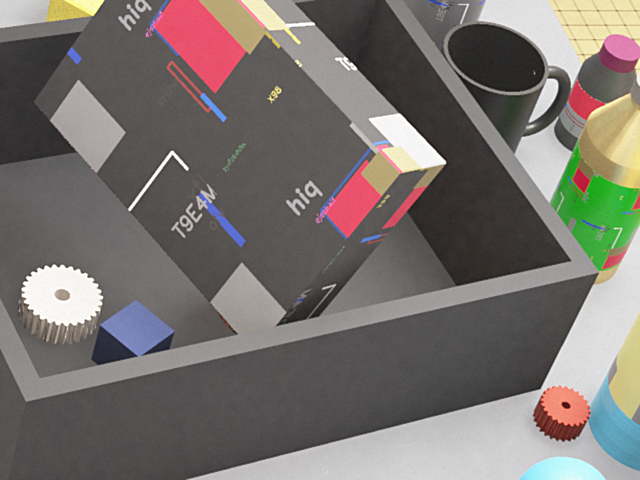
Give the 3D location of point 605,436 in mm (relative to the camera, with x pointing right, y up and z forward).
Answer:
(193, -133, 1372)

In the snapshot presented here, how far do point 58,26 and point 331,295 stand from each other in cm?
26.6

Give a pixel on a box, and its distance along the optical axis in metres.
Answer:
(240,147), 1.239 metres

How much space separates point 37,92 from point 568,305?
1.267 ft

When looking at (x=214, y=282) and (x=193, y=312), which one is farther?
(x=193, y=312)

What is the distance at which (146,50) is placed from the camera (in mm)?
1266

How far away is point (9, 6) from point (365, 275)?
35.4cm

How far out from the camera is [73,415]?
1.161 m

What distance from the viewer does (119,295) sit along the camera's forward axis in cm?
136.2

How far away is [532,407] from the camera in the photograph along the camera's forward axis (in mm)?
1389

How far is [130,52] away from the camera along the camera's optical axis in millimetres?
1272

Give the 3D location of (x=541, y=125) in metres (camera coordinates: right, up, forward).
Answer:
(0.169, 0.087, 1.551)

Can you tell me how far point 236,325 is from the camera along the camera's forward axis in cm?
125.7

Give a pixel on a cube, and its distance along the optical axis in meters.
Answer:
[131,335], 1.294 meters

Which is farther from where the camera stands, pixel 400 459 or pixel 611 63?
pixel 611 63

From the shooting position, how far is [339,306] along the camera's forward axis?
140.6 centimetres

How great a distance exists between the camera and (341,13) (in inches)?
57.83

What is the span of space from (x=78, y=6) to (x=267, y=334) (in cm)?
40.2

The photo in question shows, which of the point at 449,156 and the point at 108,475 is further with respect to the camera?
the point at 449,156
